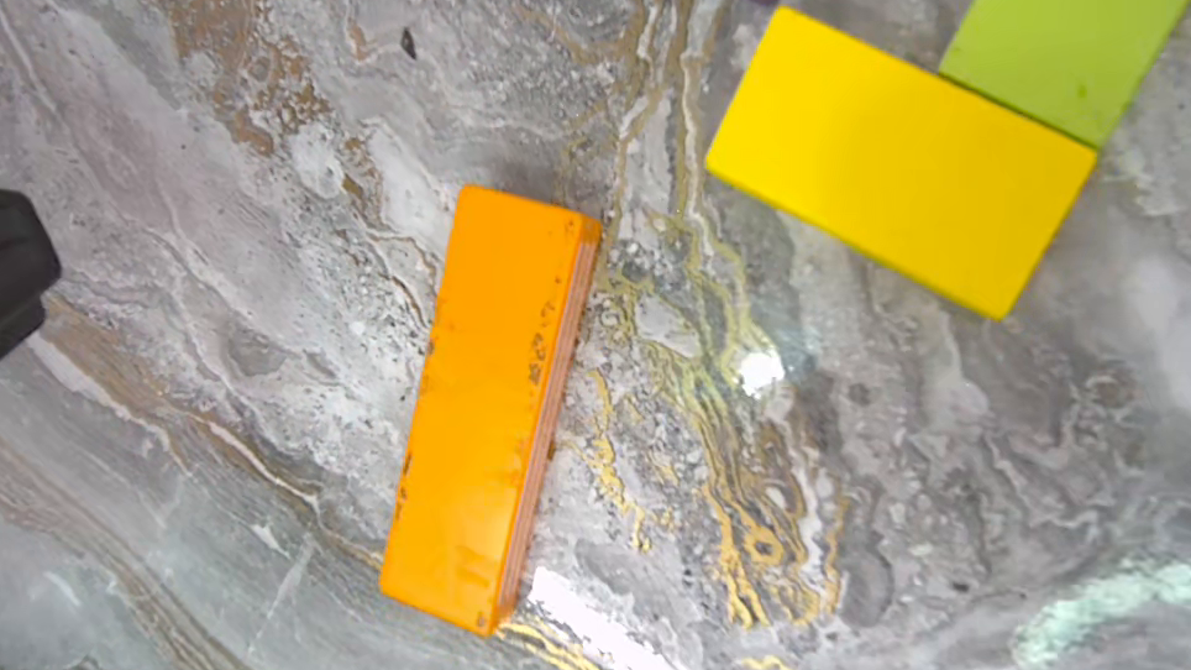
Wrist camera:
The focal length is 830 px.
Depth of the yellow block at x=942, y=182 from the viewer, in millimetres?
~146 millimetres

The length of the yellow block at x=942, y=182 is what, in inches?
~2.3 inches

